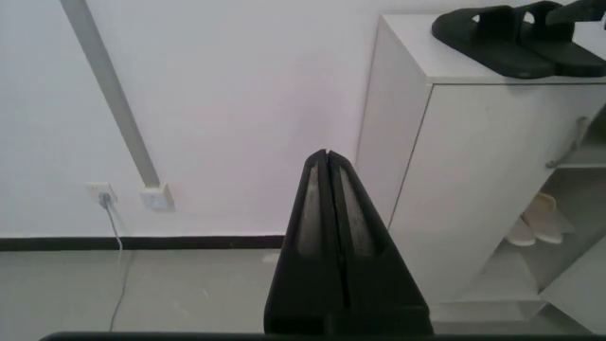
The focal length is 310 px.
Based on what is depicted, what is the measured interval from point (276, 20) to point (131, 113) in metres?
0.345

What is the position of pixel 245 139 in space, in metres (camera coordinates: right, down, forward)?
(-0.122, -0.076, 0.671)

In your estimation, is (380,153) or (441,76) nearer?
(441,76)

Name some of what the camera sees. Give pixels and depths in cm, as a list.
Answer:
- shelf [591, 162]: 51.6 cm

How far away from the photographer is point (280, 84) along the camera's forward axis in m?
0.591

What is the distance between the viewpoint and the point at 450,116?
14.06 inches

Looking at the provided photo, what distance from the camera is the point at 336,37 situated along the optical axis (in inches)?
21.27

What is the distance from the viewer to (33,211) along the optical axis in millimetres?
802

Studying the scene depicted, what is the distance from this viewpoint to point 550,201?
660mm

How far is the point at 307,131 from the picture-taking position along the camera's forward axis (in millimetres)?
660

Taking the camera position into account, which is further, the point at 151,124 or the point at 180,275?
the point at 180,275

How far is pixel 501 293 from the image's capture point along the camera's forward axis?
72.4cm

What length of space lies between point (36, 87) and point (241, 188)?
0.447 metres

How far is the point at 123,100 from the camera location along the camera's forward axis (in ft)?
1.966

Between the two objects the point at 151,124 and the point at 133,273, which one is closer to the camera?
the point at 151,124

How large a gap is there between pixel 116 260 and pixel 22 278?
245 mm

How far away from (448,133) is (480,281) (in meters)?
0.545

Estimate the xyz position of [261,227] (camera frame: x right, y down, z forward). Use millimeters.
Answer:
(-113, 149, 868)
